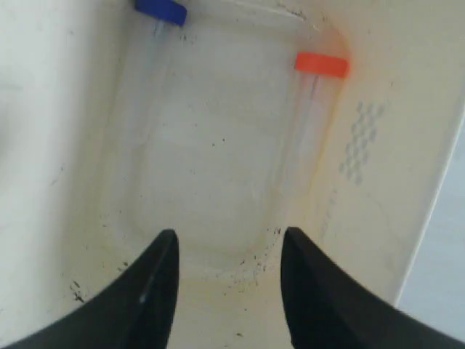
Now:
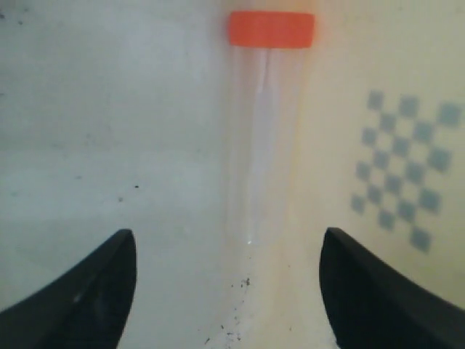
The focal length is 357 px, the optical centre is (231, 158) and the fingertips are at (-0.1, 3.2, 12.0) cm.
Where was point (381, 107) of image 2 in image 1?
[360, 110]
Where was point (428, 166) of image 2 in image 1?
[368, 139]
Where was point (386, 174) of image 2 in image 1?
[354, 147]
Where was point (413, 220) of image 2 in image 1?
[358, 169]
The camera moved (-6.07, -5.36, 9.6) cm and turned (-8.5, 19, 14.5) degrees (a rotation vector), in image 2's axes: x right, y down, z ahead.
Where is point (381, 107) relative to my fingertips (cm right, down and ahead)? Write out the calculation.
In image 1: (360, 110)
Lens distortion: small
With the camera's turn undone = (360, 110) rotated by (8.5, -19, -14.5) degrees = (217, 43)
Parallax in x = 217 - 381 = -164 px
Pixels from centre = 217 - 231 = -14 px
Depth = (focal length · move right - pixels from centre · move ahead) / parallax = (357 · (-6.07) - (-14) · 9.6) / (-164) = (-2166.99 - (-134.4)) / (-164) = -2032.59 / (-164) = 12.4 cm
Right of the camera = (x - centre x) · depth / focal length = (381 - 231) · 12.4 / 357 = 5.2 cm
Down from the camera = (y - centre y) · depth / focal length = (107 - 158) · 12.4 / 357 = -1.8 cm
From the fingertips = (right, down, depth) - fingertips = (5.2, -1.8, 12.4) - (-0.1, 3.2, 12.0) = (5.3, -5.0, 0.4) cm
If I closed now, would that point be between the fingertips? no
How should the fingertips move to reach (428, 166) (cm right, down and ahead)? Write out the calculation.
In image 1: (368, 139)
Lens distortion: small
With the camera's turn undone = (368, 139) rotated by (8.5, -19, -14.5) degrees = (231, 70)
Parallax in x = 231 - 428 = -197 px
Pixels from centre = 231 - 231 = 0 px
Depth = (focal length · move right - pixels from centre · move ahead) / parallax = (357 · (-6.07) - 0 · 9.6) / (-197) = (-2166.99 - 0) / (-197) = -2166.99 / (-197) = 11.0 cm
Right of the camera = (x - centre x) · depth / focal length = (428 - 231) · 11.0 / 357 = 6.1 cm
Down from the camera = (y - centre y) · depth / focal length = (166 - 158) · 11.0 / 357 = 0.2 cm
From the fingertips = (right, down, depth) - fingertips = (6.1, 0.2, 11.0) - (-0.1, 3.2, 12.0) = (6.2, -3.0, -1.0) cm
If I closed now, would that point be between the fingertips? no
